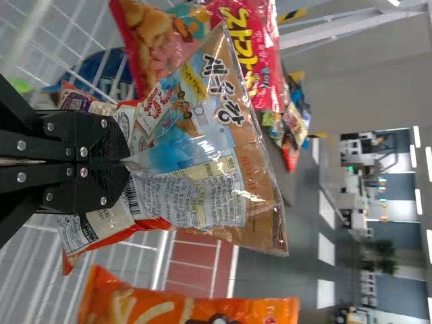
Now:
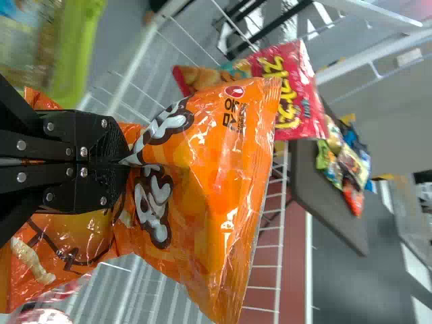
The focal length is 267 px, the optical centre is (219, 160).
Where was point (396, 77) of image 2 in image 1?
[348, 40]
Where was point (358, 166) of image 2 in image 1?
[299, 126]
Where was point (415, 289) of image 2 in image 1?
[322, 227]
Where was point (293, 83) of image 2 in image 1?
[256, 46]
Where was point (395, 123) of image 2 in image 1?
[338, 86]
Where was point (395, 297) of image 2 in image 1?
[306, 234]
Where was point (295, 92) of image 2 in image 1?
[256, 57]
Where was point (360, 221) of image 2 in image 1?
[292, 176]
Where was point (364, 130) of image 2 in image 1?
[309, 90]
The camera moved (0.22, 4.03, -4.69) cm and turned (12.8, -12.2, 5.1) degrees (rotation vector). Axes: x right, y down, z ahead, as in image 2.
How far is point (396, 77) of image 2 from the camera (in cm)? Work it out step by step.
Same point in image 1: (348, 40)
Lens distortion: small
Without the rotation = (348, 40) rotated by (-12.8, 12.2, -5.1) degrees = (403, 82)
Parallax in x = 403 - 396 = 7 px, too small to triangulate
Estimated depth ~ 157.9 cm
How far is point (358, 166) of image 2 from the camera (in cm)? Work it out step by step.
Same point in image 1: (299, 126)
Lens distortion: small
Without the rotation = (299, 126) rotated by (-12.8, 12.2, -5.1) degrees = (365, 175)
Parallax in y = 175 - 166 = 9 px, too small to triangulate
Estimated depth ~ 132.8 cm
